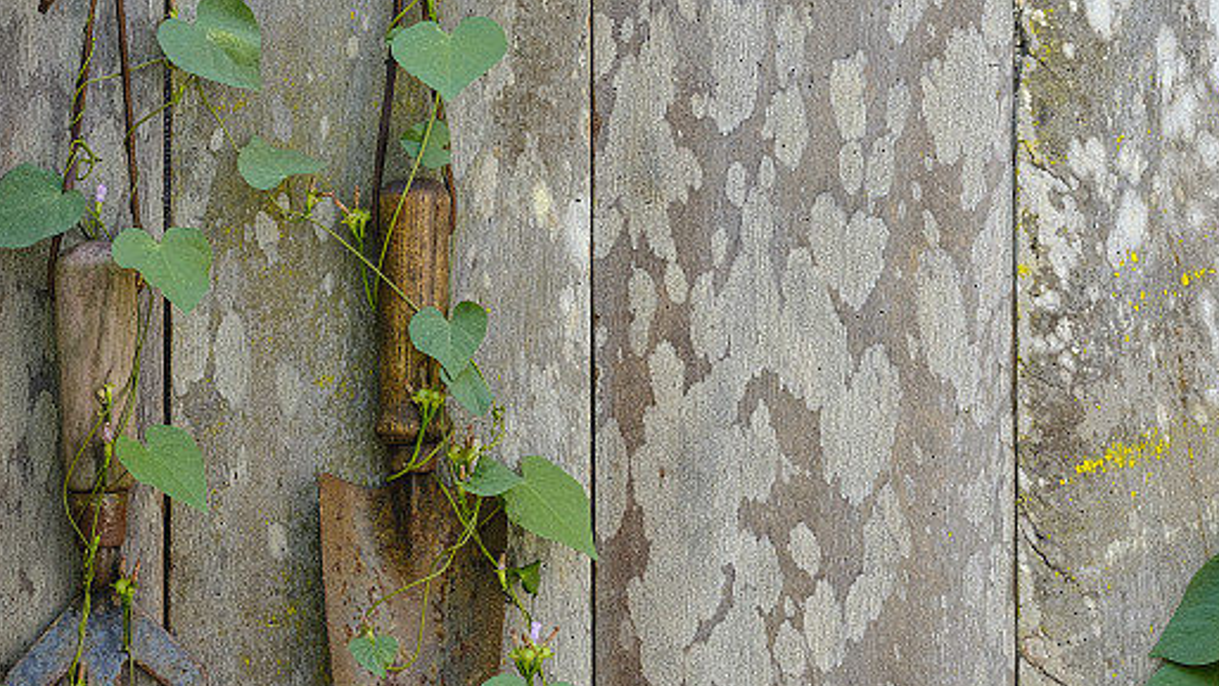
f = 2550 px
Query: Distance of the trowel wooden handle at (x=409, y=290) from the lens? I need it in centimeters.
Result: 106.4
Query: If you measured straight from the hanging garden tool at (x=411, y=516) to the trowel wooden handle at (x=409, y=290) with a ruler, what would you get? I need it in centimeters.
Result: 9.7
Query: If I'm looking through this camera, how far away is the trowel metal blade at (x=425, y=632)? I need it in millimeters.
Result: 1087
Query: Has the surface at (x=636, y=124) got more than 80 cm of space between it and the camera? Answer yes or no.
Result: yes
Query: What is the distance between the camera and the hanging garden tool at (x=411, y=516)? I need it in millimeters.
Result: 1089
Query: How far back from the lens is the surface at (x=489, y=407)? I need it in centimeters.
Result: 107.7
